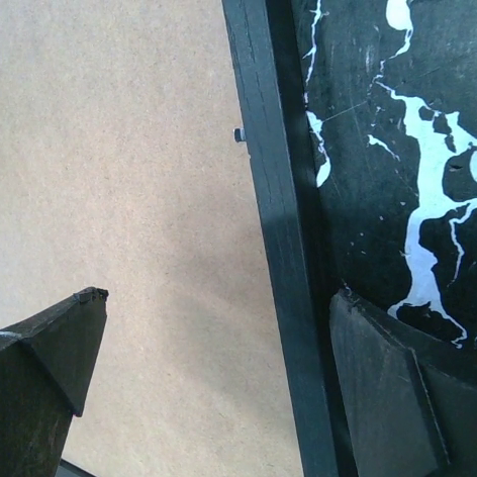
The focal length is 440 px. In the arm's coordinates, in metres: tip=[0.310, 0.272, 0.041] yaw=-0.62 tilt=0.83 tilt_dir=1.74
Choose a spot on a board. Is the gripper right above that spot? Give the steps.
Board: at (61, 152)
Where the gripper would land: (246, 281)
Gap right in the image ~ -0.108 m
Gap up in the image ~ 0.041 m
Image right, in the arm's axes = (cos(yaw), sin(yaw)) = (cos(-0.62), sin(-0.62)) = (0.814, -0.581)
Image up, in the arm's axes = (-sin(yaw), cos(yaw)) = (0.581, 0.814)
Move = gap right * image right + gap up * image up = -0.108 * (0.814, -0.581) + 0.041 * (0.581, 0.814) = (-0.064, 0.096) m
New position = tip + move = (0.310, 0.272) + (-0.064, 0.096) = (0.246, 0.368) m
Distance to move = sqrt((-0.064)**2 + 0.096**2) = 0.115 m
Lined up (within 0.02 m)? 0.115 >= 0.02, so no
